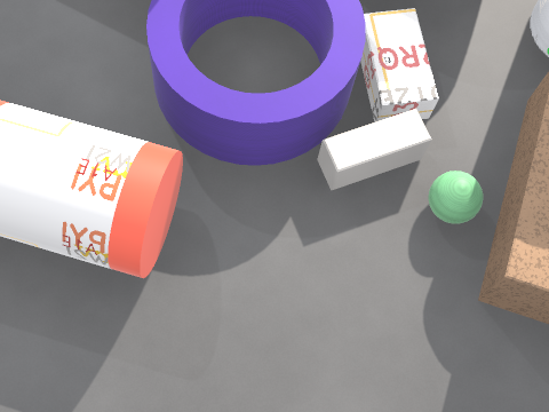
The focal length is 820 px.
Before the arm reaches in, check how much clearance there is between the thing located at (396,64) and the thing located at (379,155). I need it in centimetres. 0.5
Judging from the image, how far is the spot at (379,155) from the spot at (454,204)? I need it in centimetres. 4.3
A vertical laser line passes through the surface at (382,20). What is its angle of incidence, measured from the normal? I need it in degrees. 0
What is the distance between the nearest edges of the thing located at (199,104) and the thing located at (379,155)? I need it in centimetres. 0.7
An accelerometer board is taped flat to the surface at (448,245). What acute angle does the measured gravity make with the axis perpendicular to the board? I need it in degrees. 0
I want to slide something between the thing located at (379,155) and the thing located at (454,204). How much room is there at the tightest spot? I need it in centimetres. 1.6
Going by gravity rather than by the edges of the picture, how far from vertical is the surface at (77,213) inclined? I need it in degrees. 53
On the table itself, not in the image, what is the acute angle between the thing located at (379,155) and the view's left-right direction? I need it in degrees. 22
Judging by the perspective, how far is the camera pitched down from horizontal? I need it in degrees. 68
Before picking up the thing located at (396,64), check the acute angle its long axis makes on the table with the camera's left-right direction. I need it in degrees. 81
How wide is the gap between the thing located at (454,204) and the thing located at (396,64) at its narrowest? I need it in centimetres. 3.8
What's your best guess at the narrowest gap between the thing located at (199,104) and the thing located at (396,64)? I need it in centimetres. 0.6
